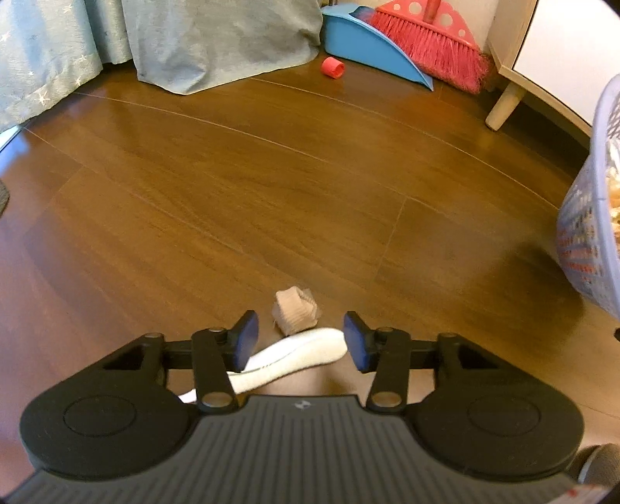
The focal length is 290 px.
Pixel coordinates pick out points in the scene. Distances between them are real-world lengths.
Q: How far is pixel 232,16 from pixel 72,330?
A: 46.8 centimeters
Q: Pixel 465,209 and the white toothbrush near 295,355: which is further from the camera?
A: Pixel 465,209
Q: what is distance of pixel 215,15 to the camera
A: 31.4 centimeters
Q: From the camera, how far is pixel 72,330?
A: 19.0 centimeters
Q: What's the depth to the red broom near 430,43?
A: 42.7 centimeters
Q: The red bottle cap near 332,68 or the small crumpled beige wad near 295,315: which one is nearer the camera?
A: The small crumpled beige wad
Q: Depth of the blue dustpan near 372,50 from the viewer?
A: 43.3 centimeters
Q: How far does the camera sit from pixel 288,157?
A: 31.0 centimeters
